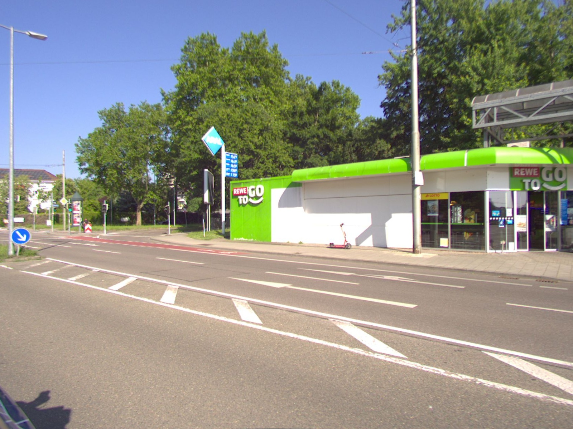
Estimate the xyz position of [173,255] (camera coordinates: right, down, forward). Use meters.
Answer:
(-4.87, 1.74, 15.24)

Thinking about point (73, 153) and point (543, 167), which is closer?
point (543, 167)

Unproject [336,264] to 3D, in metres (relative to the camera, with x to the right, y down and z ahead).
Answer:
(1.83, 1.76, 13.09)

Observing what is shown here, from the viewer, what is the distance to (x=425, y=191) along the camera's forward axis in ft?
51.4

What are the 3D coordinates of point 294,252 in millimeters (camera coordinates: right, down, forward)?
(374, 1709, 16540)

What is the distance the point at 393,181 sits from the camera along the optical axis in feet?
54.5

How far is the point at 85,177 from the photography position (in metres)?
55.0

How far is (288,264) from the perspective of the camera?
40.2ft

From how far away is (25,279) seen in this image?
8639 millimetres

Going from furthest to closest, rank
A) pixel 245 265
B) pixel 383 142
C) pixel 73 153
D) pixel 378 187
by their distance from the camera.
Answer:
pixel 73 153 → pixel 383 142 → pixel 378 187 → pixel 245 265

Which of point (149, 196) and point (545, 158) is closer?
point (545, 158)

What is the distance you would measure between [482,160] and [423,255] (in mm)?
4045

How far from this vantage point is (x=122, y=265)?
1143 centimetres

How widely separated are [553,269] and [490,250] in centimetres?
316

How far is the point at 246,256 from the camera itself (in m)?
15.4

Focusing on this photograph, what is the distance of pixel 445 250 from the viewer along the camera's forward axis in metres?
15.2

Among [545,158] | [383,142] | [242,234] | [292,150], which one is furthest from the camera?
[292,150]

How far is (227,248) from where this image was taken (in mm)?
18998

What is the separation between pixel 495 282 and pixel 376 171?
7.81 m

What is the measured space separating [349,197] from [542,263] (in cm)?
838

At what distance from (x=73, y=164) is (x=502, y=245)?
53.2m

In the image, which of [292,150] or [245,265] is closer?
[245,265]

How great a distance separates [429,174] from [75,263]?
14.3m
